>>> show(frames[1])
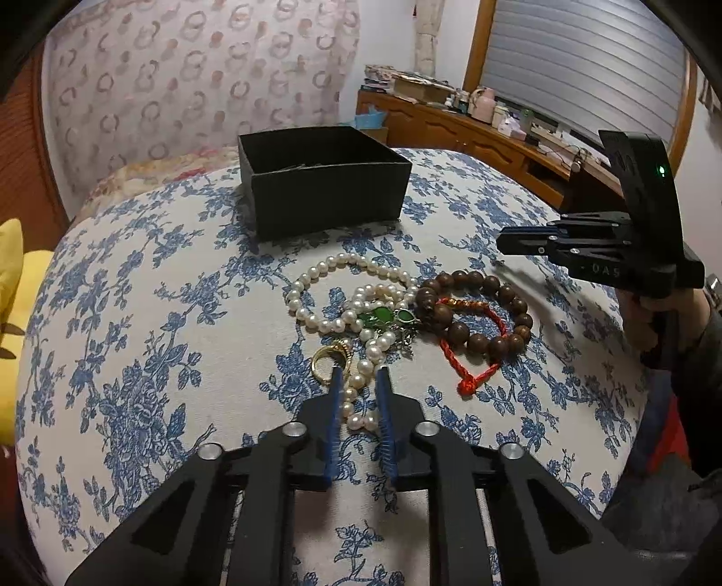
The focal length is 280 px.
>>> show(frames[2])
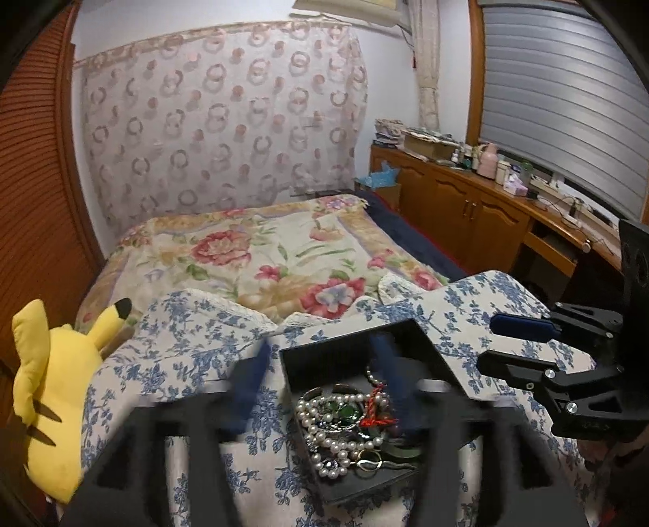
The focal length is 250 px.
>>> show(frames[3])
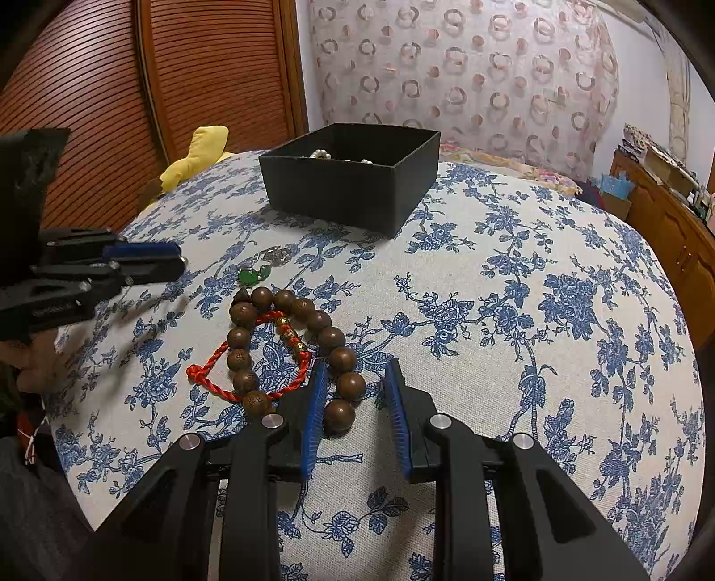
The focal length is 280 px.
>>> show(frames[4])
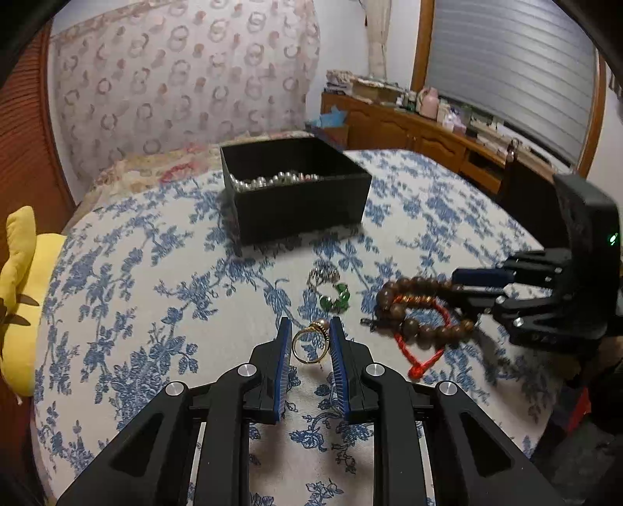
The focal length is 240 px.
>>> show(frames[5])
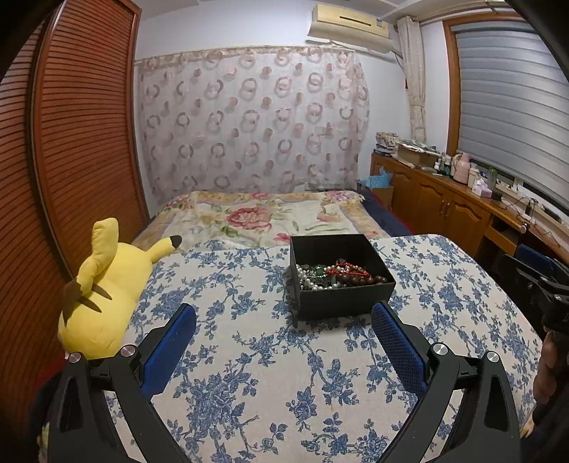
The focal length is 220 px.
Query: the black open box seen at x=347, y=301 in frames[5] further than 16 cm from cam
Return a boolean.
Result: True
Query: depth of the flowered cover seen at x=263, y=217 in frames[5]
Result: Around 120.6 cm
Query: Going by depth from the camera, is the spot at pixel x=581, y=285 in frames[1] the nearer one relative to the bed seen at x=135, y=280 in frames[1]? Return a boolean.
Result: False
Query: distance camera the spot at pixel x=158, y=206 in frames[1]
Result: Around 22.6 cm
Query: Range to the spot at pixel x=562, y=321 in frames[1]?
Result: Around 19.0 cm
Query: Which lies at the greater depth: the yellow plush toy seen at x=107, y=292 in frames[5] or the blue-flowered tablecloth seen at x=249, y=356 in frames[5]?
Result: The yellow plush toy
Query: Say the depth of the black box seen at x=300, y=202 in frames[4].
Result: Around 20.2 cm
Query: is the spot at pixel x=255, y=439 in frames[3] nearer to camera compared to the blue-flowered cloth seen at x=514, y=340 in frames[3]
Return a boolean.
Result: True
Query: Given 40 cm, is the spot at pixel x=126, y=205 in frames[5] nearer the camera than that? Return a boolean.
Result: False
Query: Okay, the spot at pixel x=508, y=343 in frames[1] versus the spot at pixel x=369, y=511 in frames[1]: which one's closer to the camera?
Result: The spot at pixel x=369, y=511 in frames[1]
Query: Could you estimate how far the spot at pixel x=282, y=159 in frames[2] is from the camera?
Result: Around 181.6 cm
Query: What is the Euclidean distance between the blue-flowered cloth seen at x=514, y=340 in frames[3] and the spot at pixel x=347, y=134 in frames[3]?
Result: Around 27.5 cm
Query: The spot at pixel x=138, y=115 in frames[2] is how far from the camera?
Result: Around 112.8 cm
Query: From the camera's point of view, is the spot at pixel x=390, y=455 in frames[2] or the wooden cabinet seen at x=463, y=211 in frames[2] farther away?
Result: The wooden cabinet seen at x=463, y=211 in frames[2]
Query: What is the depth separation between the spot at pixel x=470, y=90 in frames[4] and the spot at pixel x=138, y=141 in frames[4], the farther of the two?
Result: Around 27.6 cm
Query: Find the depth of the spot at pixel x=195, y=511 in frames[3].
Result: Around 4.4 cm
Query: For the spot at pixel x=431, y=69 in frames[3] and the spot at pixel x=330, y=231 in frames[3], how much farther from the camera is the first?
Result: Around 115.9 cm
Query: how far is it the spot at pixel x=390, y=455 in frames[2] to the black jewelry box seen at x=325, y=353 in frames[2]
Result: Around 10.7 cm
